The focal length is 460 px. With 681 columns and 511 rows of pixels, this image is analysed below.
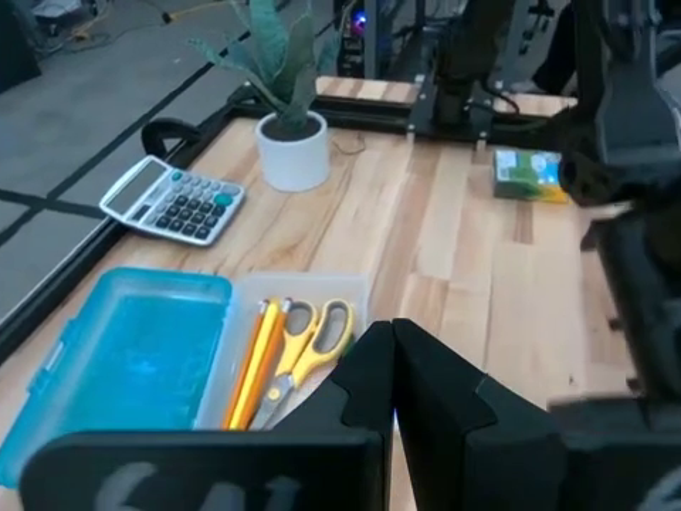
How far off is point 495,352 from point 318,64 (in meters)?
0.37

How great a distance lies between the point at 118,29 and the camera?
165.93 inches

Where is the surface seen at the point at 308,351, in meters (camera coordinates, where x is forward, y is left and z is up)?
(0.426, 0.029, -0.089)

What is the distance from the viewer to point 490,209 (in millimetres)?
597

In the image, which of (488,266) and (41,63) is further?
(41,63)

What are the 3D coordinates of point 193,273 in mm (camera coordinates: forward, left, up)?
(531, 169, -20)

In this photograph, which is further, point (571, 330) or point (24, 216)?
point (24, 216)

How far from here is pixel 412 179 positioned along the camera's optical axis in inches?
25.66

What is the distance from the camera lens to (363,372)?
7.5 cm

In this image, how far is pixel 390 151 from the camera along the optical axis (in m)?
0.71

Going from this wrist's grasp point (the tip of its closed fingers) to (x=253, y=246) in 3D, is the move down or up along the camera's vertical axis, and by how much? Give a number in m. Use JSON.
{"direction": "up", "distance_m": 0.031}

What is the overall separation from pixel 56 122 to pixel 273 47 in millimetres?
3010

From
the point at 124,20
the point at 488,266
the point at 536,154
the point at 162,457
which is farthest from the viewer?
the point at 124,20

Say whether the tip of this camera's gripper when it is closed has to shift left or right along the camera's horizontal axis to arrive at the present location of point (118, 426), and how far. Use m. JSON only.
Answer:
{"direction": "left", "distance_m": 0.203}

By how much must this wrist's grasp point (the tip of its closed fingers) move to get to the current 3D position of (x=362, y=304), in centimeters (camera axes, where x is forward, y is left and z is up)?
(37.7, -1.2, -3.2)

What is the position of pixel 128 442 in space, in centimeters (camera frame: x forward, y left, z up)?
(3.5, 1.6, -1.4)

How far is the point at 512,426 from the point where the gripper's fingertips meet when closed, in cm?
5.2

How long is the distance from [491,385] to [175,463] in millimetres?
50

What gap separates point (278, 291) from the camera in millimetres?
505

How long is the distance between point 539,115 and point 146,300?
62.6 centimetres

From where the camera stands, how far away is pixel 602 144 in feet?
1.04

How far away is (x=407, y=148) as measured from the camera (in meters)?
0.71

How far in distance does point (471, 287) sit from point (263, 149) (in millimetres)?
326

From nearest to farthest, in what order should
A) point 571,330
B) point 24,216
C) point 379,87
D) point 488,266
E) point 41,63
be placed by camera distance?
point 571,330 → point 488,266 → point 379,87 → point 24,216 → point 41,63

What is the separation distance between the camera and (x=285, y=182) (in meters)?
0.63

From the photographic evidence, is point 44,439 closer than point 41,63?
Yes

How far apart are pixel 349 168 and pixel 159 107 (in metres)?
2.77
